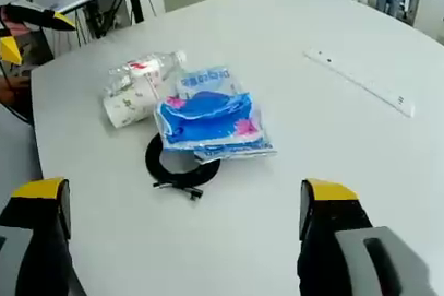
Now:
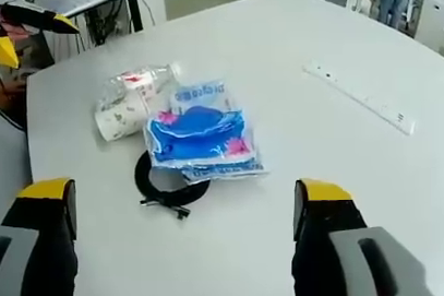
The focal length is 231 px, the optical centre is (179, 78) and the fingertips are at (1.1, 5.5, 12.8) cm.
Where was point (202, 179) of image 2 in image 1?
[214, 158]
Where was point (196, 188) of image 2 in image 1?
[208, 168]
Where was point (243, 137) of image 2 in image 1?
[251, 118]
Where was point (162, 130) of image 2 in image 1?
[172, 112]
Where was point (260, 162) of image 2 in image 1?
[268, 141]
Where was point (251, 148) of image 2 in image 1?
[259, 128]
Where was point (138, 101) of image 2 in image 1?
[146, 86]
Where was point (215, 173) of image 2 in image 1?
[226, 152]
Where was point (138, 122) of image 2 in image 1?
[147, 108]
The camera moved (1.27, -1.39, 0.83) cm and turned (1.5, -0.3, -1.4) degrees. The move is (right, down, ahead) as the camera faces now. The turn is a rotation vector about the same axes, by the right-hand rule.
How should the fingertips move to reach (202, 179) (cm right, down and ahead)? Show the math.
Same point in image 1: (214, 158)
Lens distortion: too large to triangulate
Depth: about 23.8 cm
Right of the camera: about 2.5 cm
Down from the camera: about 11.2 cm
Offset = (right, down, depth) - fingertips = (2.5, 11.2, 23.8) - (1.1, 5.5, 12.8) = (1.4, 5.7, 11.0) cm
Is that point where the fingertips would close? no
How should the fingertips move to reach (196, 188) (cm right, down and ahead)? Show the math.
Same point in image 1: (208, 168)
Lens distortion: too large to triangulate
Depth: about 27.1 cm
Right of the camera: about 2.2 cm
Down from the camera: about 14.0 cm
Offset = (right, down, depth) - fingertips = (2.2, 14.0, 27.1) - (1.1, 5.5, 12.8) = (1.1, 8.5, 14.3) cm
Is that point where the fingertips would close? no
